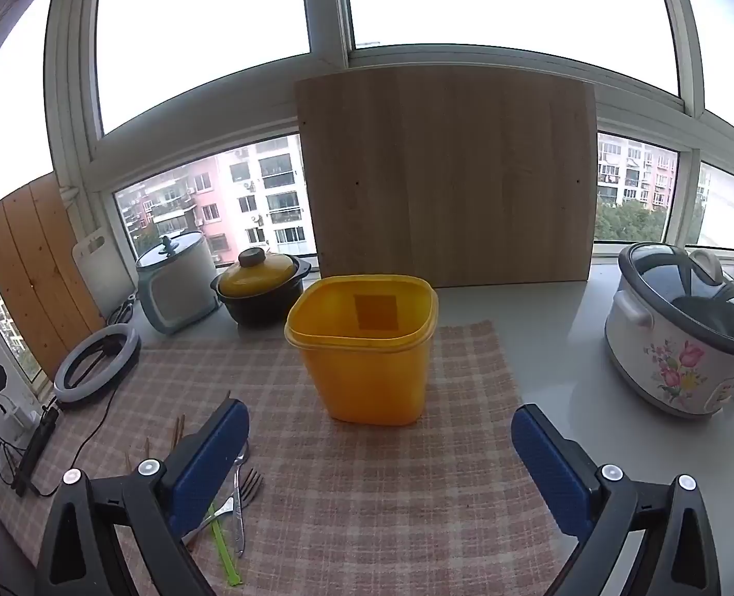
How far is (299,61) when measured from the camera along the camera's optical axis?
44.8cm

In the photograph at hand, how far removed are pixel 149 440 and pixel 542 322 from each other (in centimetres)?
64.1

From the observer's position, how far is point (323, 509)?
26.7cm

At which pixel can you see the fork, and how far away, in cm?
[251,485], 29.0 cm

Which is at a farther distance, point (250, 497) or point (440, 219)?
point (440, 219)

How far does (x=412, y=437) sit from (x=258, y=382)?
0.235 metres

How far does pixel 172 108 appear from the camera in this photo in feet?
1.608

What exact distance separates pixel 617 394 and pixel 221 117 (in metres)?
0.808

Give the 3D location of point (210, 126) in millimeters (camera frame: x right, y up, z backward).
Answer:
(-313, 342, -511)

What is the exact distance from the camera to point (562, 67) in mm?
428

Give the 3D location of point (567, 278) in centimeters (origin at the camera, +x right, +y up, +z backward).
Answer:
(41.1, 4.4, -55.9)

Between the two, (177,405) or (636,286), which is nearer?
(636,286)

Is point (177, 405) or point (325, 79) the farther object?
point (325, 79)

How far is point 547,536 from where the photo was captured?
7.80 inches

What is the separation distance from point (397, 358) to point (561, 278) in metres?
0.479

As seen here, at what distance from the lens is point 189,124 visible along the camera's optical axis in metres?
0.508

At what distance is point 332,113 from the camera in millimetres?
471

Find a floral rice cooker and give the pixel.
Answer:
[685,332]

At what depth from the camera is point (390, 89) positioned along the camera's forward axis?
1.459 ft
